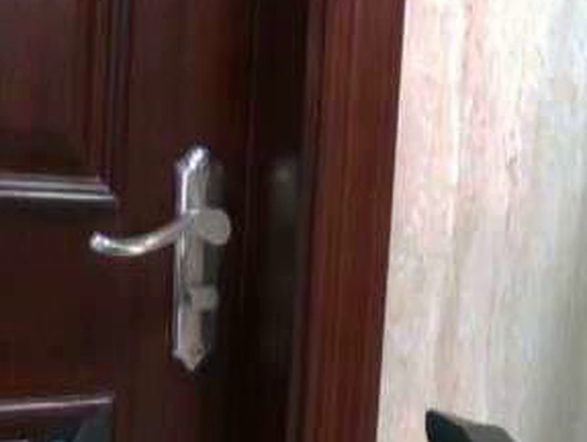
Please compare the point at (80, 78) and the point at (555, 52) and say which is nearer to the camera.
the point at (80, 78)
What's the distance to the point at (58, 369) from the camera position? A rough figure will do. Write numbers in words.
twenty-one inches
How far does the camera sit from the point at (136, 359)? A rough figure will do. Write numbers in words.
twenty-three inches
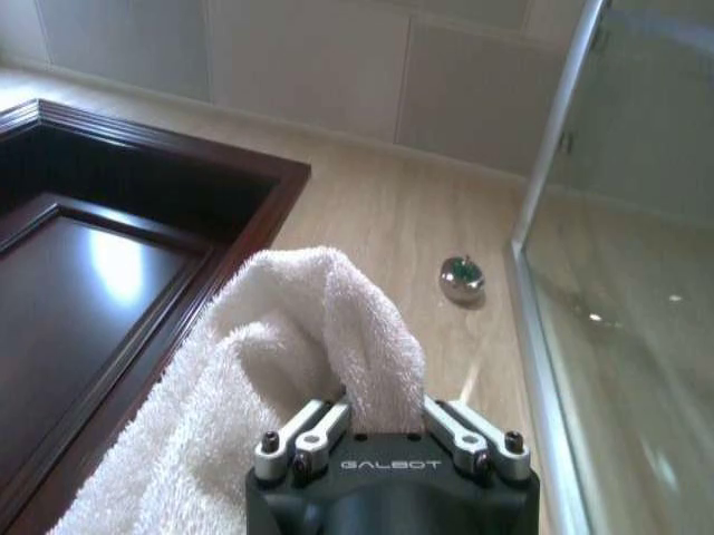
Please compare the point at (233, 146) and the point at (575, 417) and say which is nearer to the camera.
the point at (575, 417)
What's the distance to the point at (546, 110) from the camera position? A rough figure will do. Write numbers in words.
thirty-nine inches
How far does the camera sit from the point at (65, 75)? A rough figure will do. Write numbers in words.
fifty inches
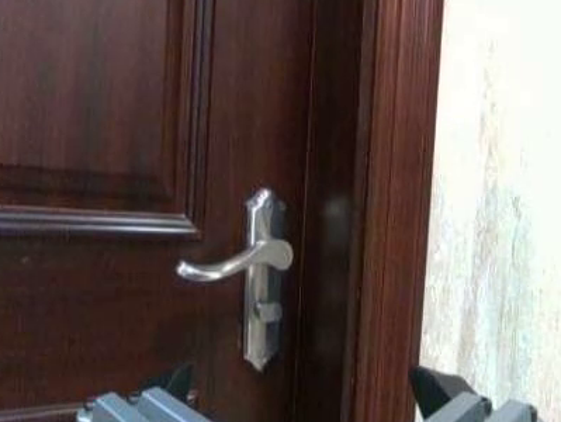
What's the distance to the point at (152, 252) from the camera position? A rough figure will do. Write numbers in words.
eighteen inches
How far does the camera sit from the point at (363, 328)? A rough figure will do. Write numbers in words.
seventeen inches
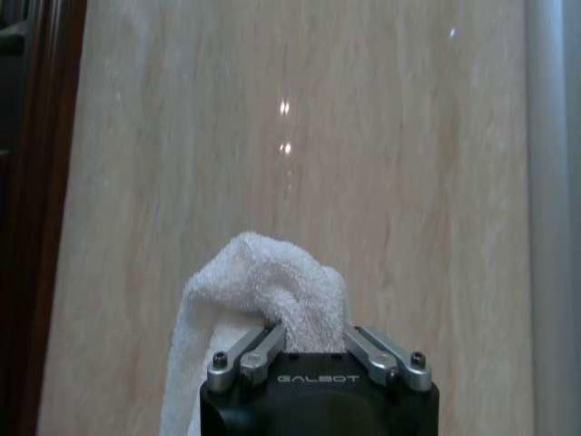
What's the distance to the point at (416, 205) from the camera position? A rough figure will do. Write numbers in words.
twelve inches
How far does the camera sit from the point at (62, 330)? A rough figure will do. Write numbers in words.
twelve inches
